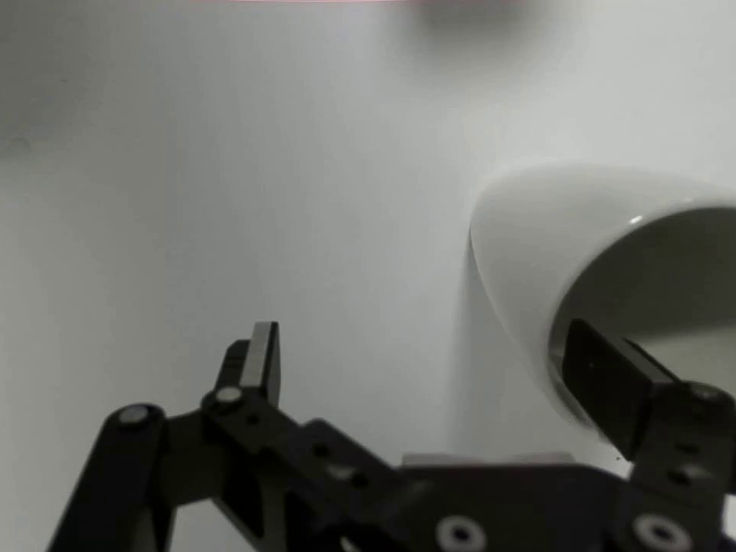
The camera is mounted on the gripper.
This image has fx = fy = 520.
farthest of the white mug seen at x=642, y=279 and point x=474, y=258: Point x=474, y=258.
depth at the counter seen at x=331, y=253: 23 centimeters.
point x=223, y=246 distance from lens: 22 centimeters.
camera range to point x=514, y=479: 9 centimeters.
